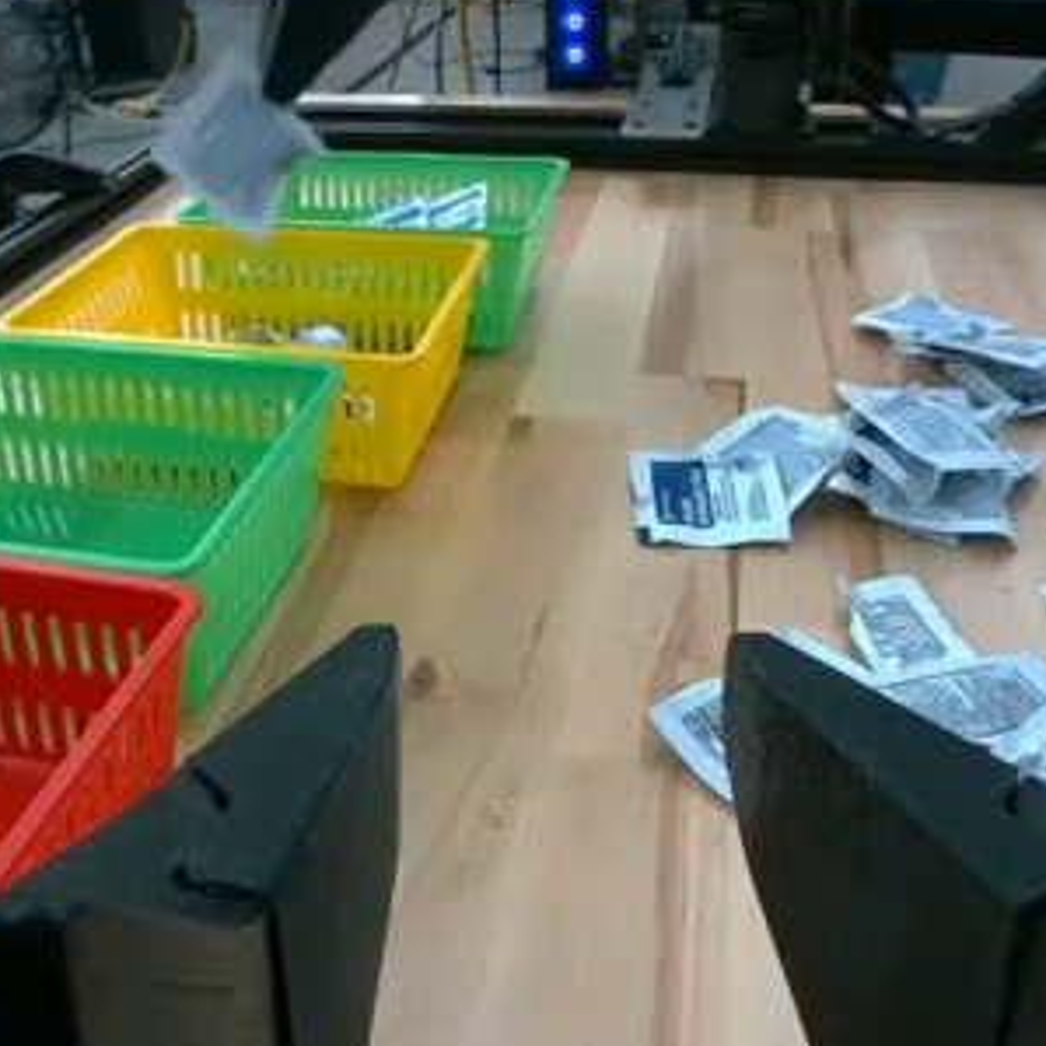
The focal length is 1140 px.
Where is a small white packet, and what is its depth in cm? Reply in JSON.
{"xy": [236, 138], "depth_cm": 39.6}
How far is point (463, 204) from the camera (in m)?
0.530
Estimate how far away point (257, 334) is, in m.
0.484
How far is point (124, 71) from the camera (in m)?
3.679
